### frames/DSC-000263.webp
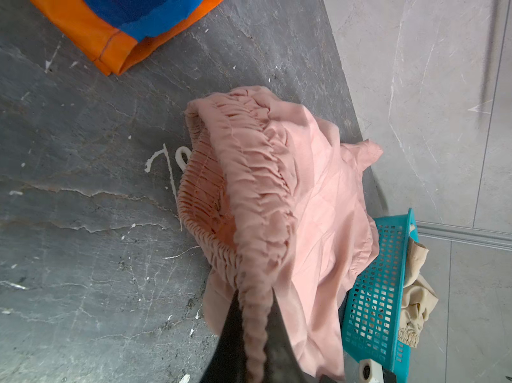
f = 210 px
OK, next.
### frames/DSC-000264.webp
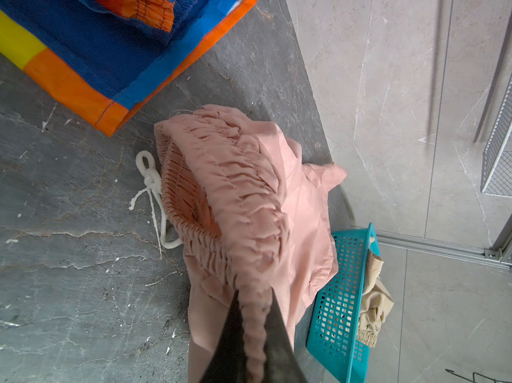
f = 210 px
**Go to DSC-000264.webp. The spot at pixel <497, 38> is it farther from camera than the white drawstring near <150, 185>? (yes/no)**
Yes.

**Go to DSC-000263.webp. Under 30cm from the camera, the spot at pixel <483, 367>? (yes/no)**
No.

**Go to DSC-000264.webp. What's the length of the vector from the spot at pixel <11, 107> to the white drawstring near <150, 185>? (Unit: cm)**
About 9.4cm.

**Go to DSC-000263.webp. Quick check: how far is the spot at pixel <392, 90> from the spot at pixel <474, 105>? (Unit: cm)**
About 14.1cm.

